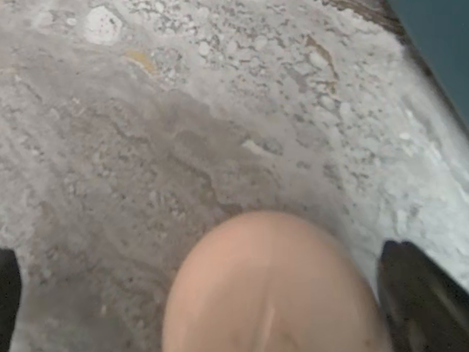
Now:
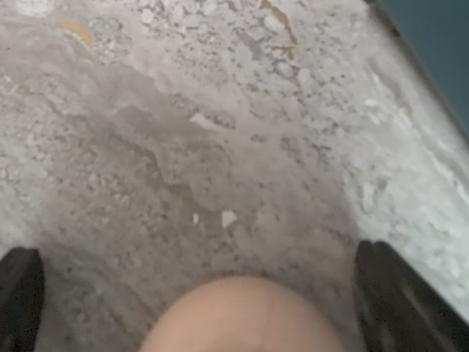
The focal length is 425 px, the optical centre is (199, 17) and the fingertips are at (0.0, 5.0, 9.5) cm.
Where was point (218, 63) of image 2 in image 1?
[267, 94]
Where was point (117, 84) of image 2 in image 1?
[176, 110]
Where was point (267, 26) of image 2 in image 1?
[312, 62]
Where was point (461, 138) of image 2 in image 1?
out of view
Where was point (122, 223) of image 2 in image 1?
[178, 238]
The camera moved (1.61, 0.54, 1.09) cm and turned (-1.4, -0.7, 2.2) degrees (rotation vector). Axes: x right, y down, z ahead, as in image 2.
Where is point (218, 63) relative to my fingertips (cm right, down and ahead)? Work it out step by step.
Match in image 1: (267, 94)
Lens distortion: small
Corrected for the turn = (267, 94) rotated by (1.4, 0.7, -2.2) degrees = (275, 81)
Disparity in x = 275 - 218 = 57 px
Pixels from centre = 275 - 199 = 76 px
Depth = (focal length × move right - pixels from centre × move ahead) / disparity = (425 × 1.61 - 76 × 1.09) / 57 = (684.25 - 82.84) / 57 = 601.41 / 57 = 10.6 cm
Right of the camera = (x - centre x) × depth / focal length = (218 - 199) × 10.6 / 425 = 0.5 cm
Down from the camera = (y - centre y) × depth / focal length = (63 - 17) × 10.6 / 425 = 1.1 cm
Offset = (right, down, depth) - fingertips = (0.5, 1.1, 10.6) - (0.0, 5.0, 9.5) = (0.5, -3.9, 1.1) cm
Between the fingers? no
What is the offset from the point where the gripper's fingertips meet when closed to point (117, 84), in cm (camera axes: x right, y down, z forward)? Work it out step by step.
Match in image 1: (176, 110)
Lens distortion: small
Corrected for the turn = (176, 110) rotated by (1.4, 0.7, -2.2) degrees = (185, 100)
Disparity in x = 185 - 117 = 68 px
Pixels from centre = 185 - 199 = -14 px
Depth = (focal length × move right - pixels from centre × move ahead) / disparity = (425 × 1.61 - (-14) × 1.09) / 68 = (684.25 - (-15.26)) / 68 = 699.51 / 68 = 10.3 cm
Right of the camera = (x - centre x) × depth / focal length = (117 - 199) × 10.3 / 425 = -2.0 cm
Down from the camera = (y - centre y) × depth / focal length = (84 - 17) × 10.3 / 425 = 1.6 cm
Offset = (right, down, depth) - fingertips = (-2.0, 1.6, 10.3) - (0.0, 5.0, 9.5) = (-2.0, -3.4, 0.8) cm
Between the fingers? no
